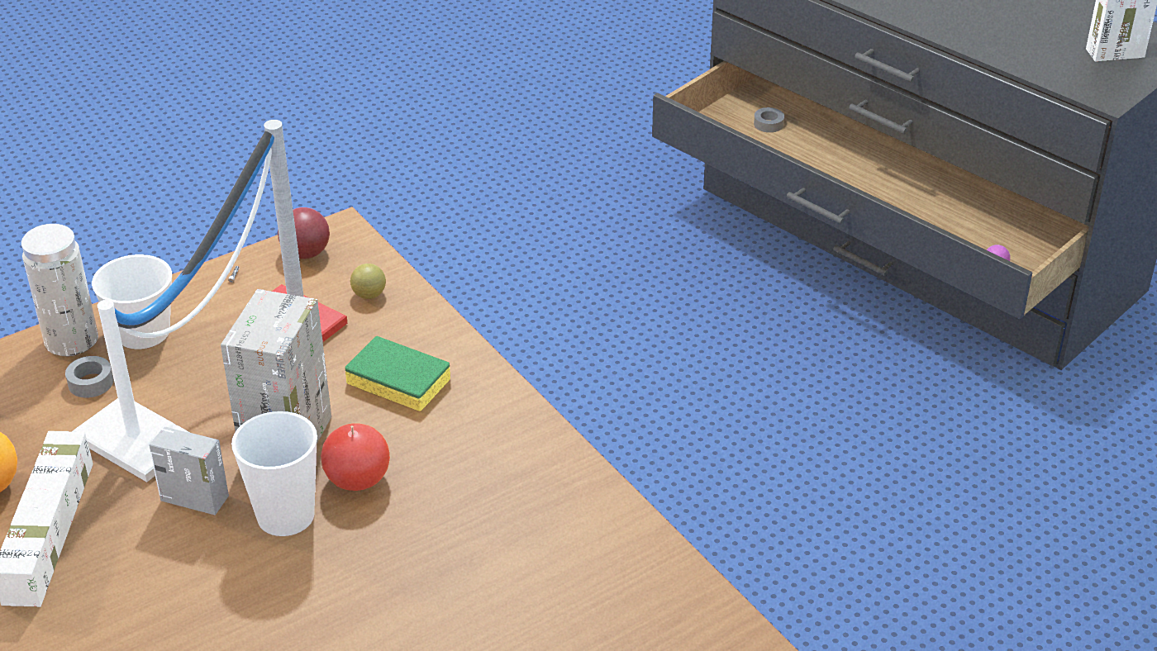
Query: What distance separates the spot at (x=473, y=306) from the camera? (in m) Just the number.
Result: 3.19
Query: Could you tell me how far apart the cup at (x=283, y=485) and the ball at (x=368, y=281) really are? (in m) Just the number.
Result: 0.40
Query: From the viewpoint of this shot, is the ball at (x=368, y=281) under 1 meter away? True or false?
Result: false
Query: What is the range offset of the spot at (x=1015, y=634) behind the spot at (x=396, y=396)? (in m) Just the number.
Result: 0.61
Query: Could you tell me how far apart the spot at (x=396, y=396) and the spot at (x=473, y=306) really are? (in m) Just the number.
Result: 1.21
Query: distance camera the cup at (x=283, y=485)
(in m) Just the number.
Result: 1.78
